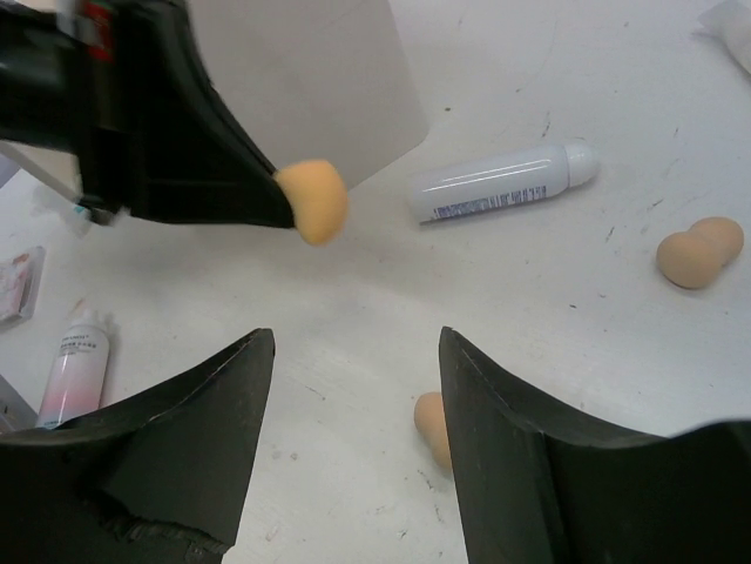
Query: I'm curious how wide the white tube is.
Result: It measures about 43mm.
Query: Before I go further, how long is the white tube?
Result: Looks like 154mm.
